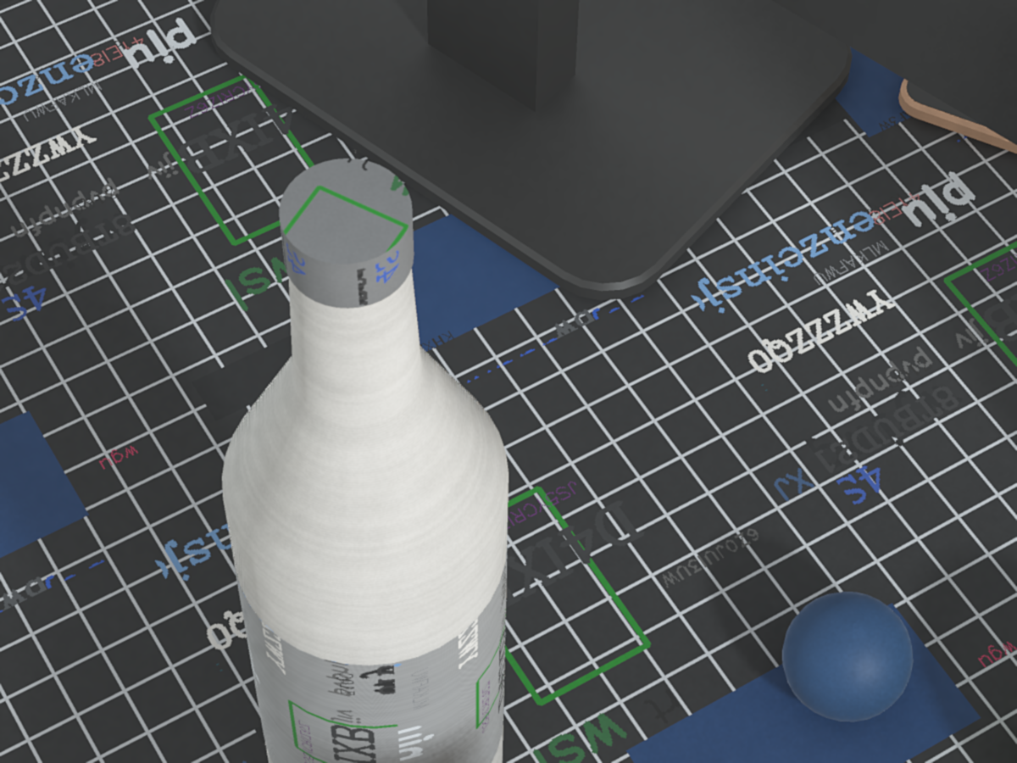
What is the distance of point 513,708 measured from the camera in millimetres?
803

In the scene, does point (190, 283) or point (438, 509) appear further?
point (190, 283)

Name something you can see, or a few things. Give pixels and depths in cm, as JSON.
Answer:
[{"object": "bottle", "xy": [368, 505], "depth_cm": 59.8}]

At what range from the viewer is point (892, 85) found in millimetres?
955

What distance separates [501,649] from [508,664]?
0.373ft

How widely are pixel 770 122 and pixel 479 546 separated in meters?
0.36

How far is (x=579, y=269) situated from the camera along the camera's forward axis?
2.924ft

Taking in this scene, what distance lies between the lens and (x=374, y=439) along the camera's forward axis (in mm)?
587

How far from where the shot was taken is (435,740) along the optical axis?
69.4 cm

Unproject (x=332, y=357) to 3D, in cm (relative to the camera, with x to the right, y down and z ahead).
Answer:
(-4.1, -0.6, 56.3)

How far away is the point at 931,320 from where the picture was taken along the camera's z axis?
892 millimetres

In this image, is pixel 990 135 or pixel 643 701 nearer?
pixel 643 701

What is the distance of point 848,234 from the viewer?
914 mm

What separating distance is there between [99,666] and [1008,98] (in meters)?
0.36

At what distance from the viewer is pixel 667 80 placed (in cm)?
94.3

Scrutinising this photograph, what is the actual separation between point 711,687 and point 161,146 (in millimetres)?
310

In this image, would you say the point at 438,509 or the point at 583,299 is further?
the point at 583,299

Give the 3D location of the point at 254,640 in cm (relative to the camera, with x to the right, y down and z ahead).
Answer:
(-7.1, 7.3, 67.2)
